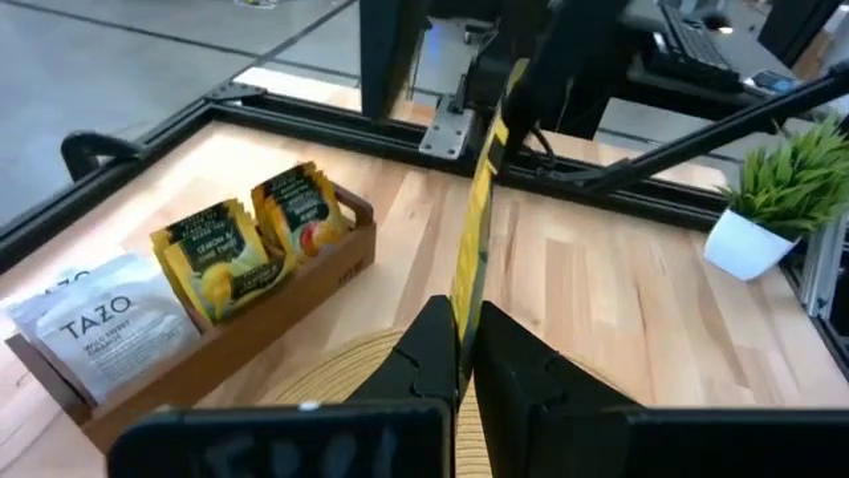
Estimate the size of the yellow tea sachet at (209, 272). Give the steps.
Physical span ≈ 6.4 cm
Edges: (183, 291), (258, 239)
Apparent span = √((258 − 183)² + (291 − 239)²) = 91 px
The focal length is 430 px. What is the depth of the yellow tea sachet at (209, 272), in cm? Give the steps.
Distance = focal length × physical span / apparent span = 430 × 6.4 / 91 = 30.2 cm
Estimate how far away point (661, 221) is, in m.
0.52
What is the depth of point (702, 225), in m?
0.51
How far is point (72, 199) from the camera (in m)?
0.40
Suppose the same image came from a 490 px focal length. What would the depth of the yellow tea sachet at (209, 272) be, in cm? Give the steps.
Distance = focal length × physical span / apparent span = 490 × 6.4 / 91 = 34.5 cm
